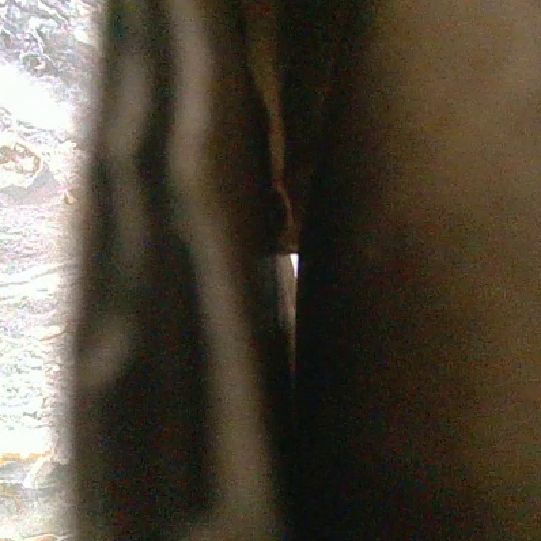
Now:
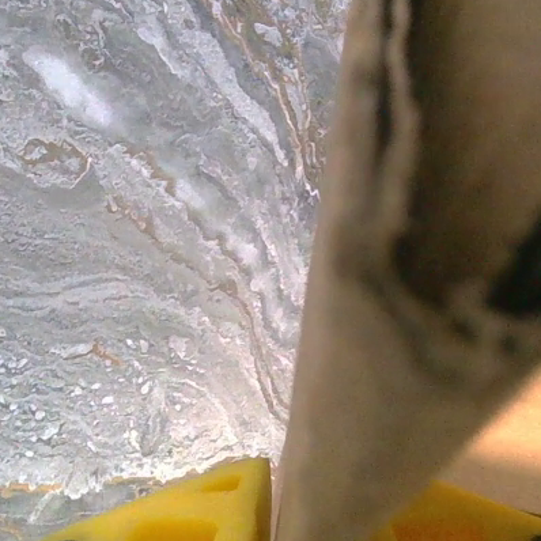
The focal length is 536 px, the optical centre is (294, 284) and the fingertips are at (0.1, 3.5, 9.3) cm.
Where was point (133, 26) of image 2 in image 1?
[70, 29]
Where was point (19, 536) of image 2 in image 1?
[17, 498]
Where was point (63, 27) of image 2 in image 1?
[2, 38]
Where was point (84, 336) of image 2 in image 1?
[57, 318]
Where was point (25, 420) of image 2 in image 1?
[10, 397]
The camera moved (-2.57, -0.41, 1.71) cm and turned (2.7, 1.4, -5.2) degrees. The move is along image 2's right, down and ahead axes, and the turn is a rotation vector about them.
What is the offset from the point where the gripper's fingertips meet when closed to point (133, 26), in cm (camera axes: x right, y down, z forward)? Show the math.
In image 1: (70, 29)
Lens distortion: small
With the camera's turn undone = (70, 29) rotated by (-2.7, -1.4, 5.2) degrees = (82, 38)
Shift in x = 82 - 133 = -51 px
Pixels from centre = 82 - 294 = -212 px
Depth = (focal length * move right - pixels from centre * move ahead) / shift = (536 * (-2.57) - (-212) * 1.71) / (-51) = (-1377.52 - (-362.52)) / (-51) = -1015 / (-51) = 19.9 cm
Right of the camera: about -6.1 cm
Down from the camera: about -9.8 cm
Offset = (right, down, depth) - fingertips = (-6.1, -9.8, 19.9) - (0.1, 3.5, 9.3) = (-6.2, -13.3, 10.6) cm
Is that point where the fingertips would close? no
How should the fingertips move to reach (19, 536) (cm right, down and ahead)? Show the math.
In image 1: (17, 498)
Lens distortion: small
With the camera's turn undone = (17, 498) rotated by (-2.7, -1.4, 5.2) degrees = (-26, 503)
Shift in x = -26 - 19 = -45 px
Pixels from centre = -26 - 294 = -320 px
Depth = (focal length * move right - pixels from centre * move ahead) / shift = (536 * (-2.57) - (-320) * 1.71) / (-45) = (-1377.52 - (-547.2)) / (-45) = -830.32 / (-45) = 18.5 cm
Right of the camera = (x - centre x) * depth / focal length = (19 - 294) * 18.5 / 536 = -9.5 cm
Down from the camera = (y - centre y) * depth / focal length = (536 - 284) * 18.5 / 536 = 8.7 cm
Offset = (right, down, depth) - fingertips = (-9.5, 8.7, 18.5) - (0.1, 3.5, 9.3) = (-9.6, 5.2, 9.2) cm
Is that point where the fingertips would close? no
